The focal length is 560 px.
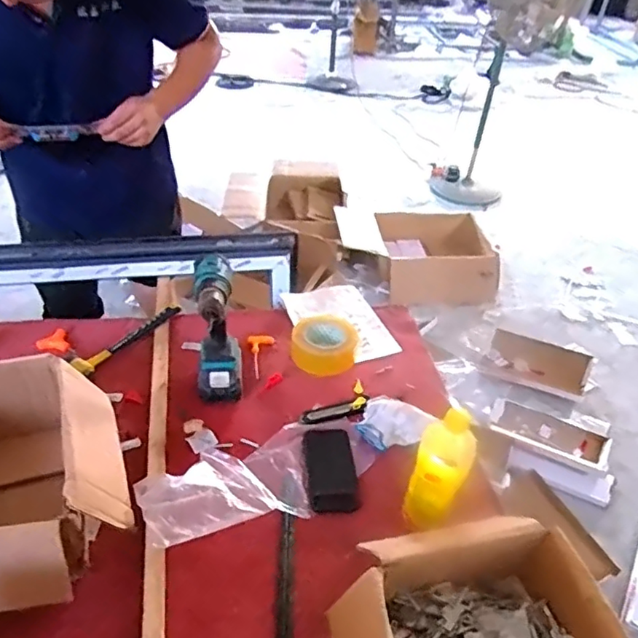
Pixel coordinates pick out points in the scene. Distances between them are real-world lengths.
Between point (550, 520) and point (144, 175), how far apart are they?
1.495 meters

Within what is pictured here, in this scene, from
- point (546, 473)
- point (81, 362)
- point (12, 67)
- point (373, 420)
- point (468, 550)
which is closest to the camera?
point (468, 550)

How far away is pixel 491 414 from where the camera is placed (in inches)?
83.63

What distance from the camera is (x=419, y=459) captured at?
0.738 meters

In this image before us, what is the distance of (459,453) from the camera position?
2.375ft

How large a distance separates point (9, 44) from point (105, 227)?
45.9 centimetres

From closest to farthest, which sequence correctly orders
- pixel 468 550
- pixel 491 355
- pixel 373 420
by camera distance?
pixel 468 550 < pixel 373 420 < pixel 491 355

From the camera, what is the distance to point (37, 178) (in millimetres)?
1439

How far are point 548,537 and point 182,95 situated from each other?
3.861 ft

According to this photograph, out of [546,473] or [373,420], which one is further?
[546,473]

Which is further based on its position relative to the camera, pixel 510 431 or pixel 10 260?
pixel 510 431

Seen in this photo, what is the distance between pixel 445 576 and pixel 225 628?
29.3 cm

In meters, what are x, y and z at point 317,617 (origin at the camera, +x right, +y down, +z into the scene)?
(-0.002, 0.400, 0.690)

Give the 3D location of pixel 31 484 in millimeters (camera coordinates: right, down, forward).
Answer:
(-436, 254, 815)

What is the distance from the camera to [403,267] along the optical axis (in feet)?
8.789

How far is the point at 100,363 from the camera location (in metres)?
1.070

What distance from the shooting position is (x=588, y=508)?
74.30 inches

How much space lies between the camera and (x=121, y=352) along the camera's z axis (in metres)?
1.094

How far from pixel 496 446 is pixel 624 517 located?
1.629ft

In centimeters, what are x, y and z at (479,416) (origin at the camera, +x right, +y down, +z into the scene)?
(61.7, 38.2, 210.1)

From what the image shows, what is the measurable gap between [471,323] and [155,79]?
1764 millimetres

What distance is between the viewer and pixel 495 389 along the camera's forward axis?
228.4cm

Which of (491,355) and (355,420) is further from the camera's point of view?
(491,355)
